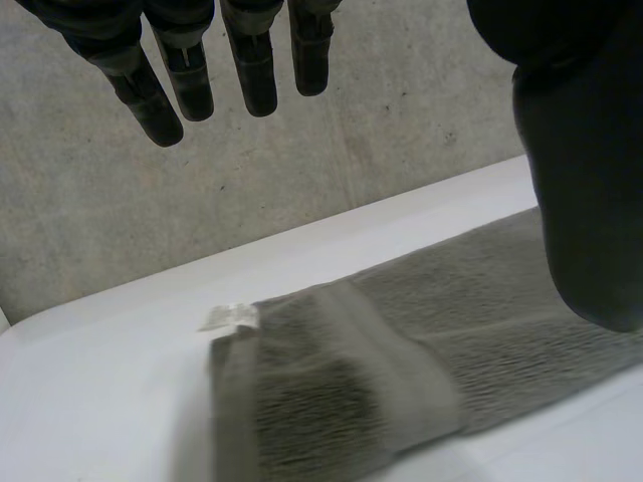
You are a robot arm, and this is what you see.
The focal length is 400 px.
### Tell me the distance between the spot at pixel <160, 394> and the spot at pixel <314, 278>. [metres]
0.193 m

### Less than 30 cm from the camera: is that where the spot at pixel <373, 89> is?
no

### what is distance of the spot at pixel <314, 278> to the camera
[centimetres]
43.4 cm

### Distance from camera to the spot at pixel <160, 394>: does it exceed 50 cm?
no

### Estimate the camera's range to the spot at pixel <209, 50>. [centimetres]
58.6 cm

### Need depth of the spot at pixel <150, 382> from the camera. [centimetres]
32.2 cm

